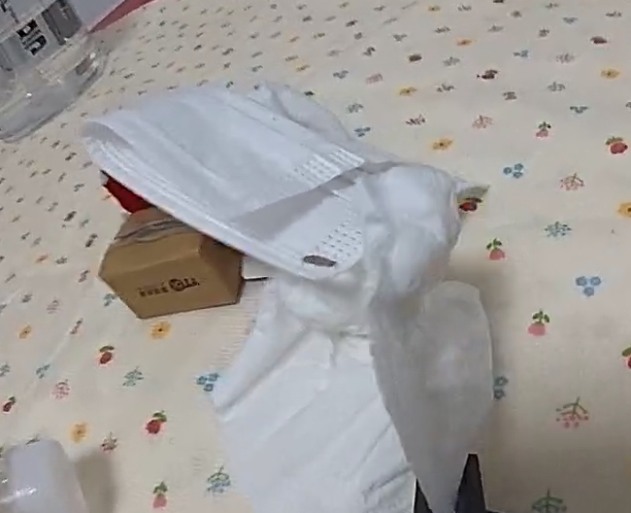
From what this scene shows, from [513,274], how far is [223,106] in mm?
101

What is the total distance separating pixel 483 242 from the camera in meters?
0.180

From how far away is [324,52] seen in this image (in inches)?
12.66

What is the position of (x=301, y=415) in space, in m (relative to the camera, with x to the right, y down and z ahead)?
(-0.004, 0.040, 0.147)

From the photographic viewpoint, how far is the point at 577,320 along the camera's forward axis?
14.7cm

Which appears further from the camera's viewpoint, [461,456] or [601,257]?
[601,257]

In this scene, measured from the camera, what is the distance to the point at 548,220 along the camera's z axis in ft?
0.578

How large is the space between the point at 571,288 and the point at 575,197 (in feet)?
0.125

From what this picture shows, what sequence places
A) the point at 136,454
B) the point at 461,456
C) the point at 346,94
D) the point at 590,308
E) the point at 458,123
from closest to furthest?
the point at 461,456 < the point at 590,308 < the point at 136,454 < the point at 458,123 < the point at 346,94

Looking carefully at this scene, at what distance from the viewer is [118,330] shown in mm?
219

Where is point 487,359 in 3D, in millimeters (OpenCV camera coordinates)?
(41, 25, 136)

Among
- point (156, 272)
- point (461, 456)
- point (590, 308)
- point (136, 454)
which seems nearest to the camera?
point (461, 456)

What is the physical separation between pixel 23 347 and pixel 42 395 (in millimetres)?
39

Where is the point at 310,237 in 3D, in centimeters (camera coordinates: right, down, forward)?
(-0.1, -0.5, 14.6)

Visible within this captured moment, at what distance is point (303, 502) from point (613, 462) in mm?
75

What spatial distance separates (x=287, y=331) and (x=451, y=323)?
4.3 centimetres

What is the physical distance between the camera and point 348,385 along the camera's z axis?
143mm

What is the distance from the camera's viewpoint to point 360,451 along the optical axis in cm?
13.5

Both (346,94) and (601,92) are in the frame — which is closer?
(601,92)

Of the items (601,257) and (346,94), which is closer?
(601,257)

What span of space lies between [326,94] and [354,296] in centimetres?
16.7

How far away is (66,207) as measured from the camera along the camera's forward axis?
1.038 ft

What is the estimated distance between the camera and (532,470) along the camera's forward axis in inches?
4.90
